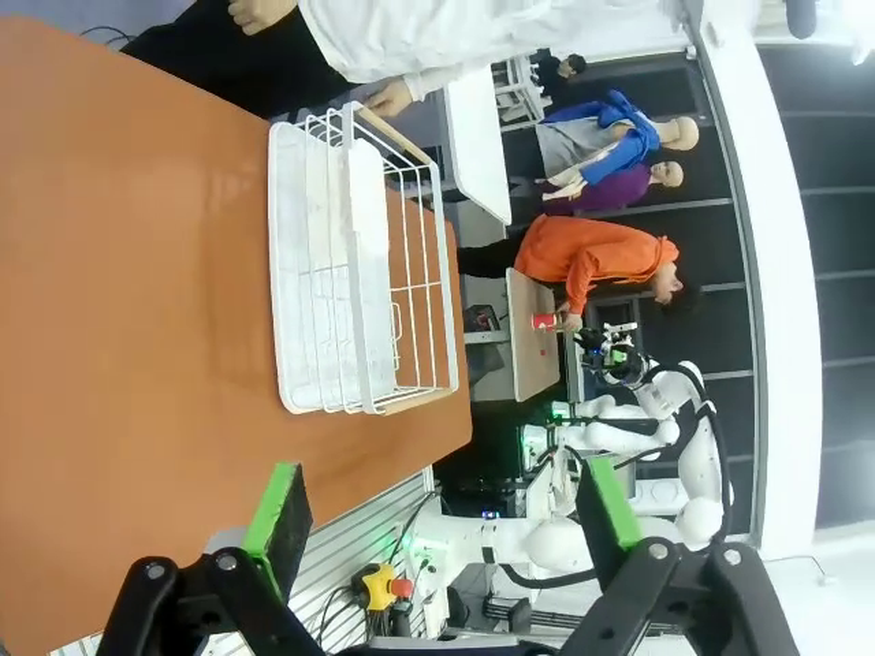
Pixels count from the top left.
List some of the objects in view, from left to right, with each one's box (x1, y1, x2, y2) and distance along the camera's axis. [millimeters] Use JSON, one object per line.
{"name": "white wire dish rack", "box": [268, 102, 458, 414], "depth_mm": 661}
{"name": "red emergency stop button", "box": [390, 578, 414, 599], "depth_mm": 885}
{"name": "white table", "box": [443, 67, 511, 226], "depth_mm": 1497}
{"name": "white table", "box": [465, 268, 561, 402], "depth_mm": 2396}
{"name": "red can", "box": [532, 313, 561, 331], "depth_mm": 2457}

